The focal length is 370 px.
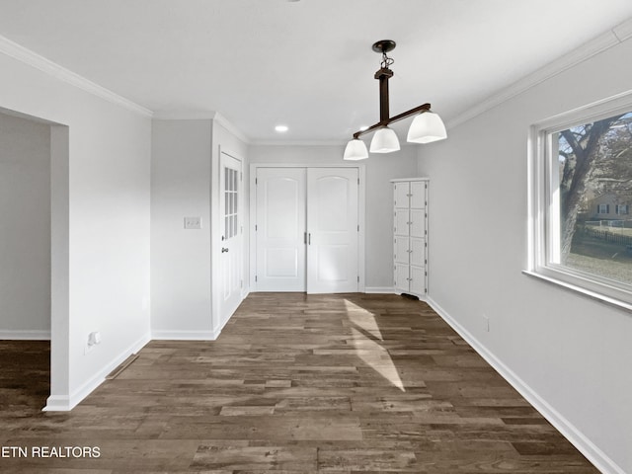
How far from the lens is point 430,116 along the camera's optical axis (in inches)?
73.9

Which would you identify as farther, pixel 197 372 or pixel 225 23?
pixel 197 372

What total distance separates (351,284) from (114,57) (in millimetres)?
4338

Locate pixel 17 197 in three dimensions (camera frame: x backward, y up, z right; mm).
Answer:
(-3740, 409, -3054)

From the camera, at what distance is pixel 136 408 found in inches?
99.3

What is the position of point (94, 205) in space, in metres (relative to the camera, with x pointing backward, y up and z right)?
(-2.84, 0.24, -1.72)

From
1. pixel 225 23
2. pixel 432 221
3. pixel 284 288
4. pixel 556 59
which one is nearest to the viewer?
pixel 225 23

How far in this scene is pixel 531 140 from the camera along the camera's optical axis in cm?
266

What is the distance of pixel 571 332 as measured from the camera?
87.0 inches

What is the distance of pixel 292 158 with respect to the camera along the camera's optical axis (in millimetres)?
5605

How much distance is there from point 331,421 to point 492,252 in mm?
2019

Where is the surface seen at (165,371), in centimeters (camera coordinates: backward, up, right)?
(-308, -114, -127)

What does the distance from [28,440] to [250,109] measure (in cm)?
303

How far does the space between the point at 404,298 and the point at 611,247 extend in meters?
3.40

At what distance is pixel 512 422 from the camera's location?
2.34 metres

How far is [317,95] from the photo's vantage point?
3.12 metres

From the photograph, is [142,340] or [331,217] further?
[331,217]

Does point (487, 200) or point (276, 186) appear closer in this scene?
point (487, 200)

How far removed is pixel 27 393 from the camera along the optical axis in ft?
8.91

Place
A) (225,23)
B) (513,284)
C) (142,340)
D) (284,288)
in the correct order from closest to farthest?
(225,23)
(513,284)
(142,340)
(284,288)

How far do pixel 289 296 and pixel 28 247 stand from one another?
322 centimetres

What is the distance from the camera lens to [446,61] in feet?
7.75

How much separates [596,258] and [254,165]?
4.46m
